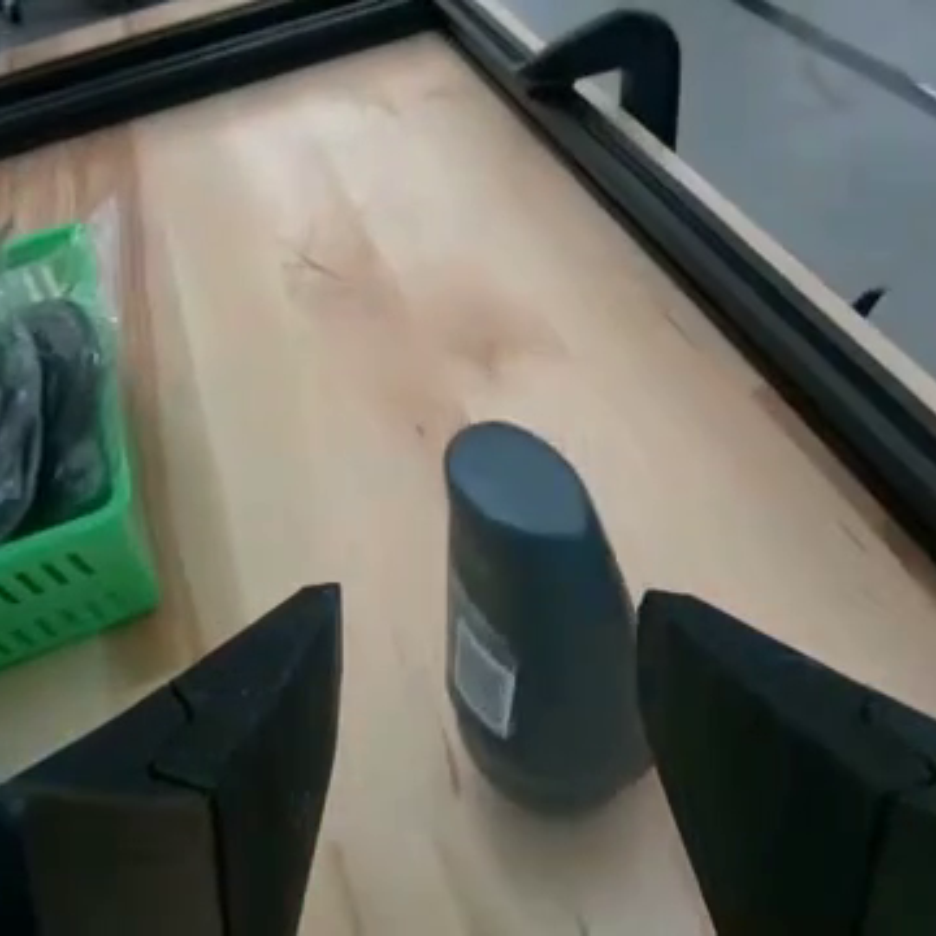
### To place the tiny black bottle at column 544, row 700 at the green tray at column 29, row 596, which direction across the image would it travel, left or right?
left

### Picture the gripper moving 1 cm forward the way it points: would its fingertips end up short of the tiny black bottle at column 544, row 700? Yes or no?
Yes.

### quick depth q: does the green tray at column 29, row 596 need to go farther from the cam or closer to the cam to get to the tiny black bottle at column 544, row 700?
closer

